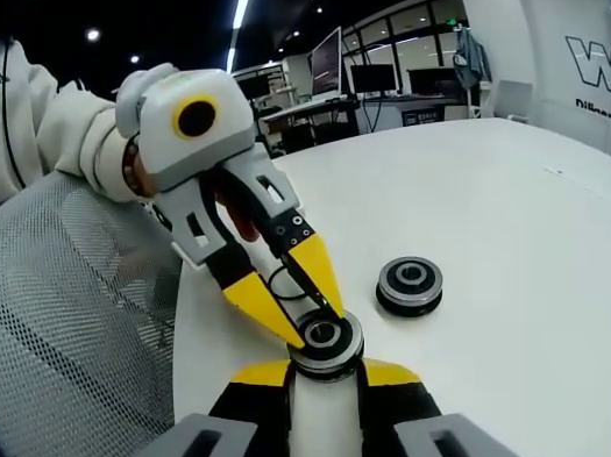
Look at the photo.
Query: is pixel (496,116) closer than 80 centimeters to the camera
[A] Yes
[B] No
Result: B
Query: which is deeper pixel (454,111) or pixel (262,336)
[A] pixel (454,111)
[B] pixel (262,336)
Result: A
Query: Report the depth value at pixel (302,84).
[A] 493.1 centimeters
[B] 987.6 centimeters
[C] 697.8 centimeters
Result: A
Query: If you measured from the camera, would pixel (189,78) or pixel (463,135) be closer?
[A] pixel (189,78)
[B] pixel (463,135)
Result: A
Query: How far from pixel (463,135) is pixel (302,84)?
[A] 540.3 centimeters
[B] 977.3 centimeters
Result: A
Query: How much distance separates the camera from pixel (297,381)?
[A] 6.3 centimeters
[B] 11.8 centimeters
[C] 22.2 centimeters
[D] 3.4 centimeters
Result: B
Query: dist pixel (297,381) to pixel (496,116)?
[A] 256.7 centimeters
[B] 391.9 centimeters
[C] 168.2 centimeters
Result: A
